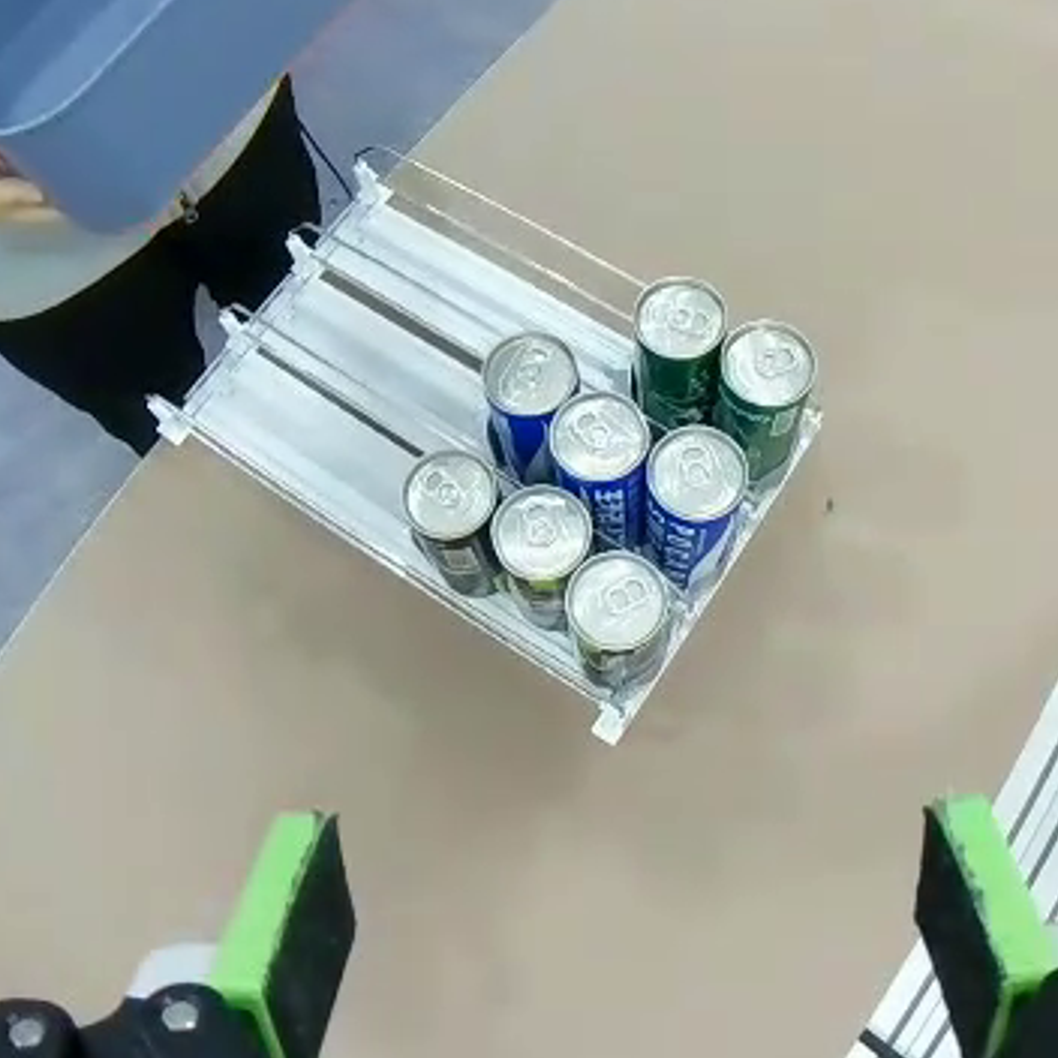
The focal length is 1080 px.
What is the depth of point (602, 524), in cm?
59.7
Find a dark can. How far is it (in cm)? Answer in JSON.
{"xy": [602, 437], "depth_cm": 55.3}
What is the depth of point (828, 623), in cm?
66.4
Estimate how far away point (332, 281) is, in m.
0.746
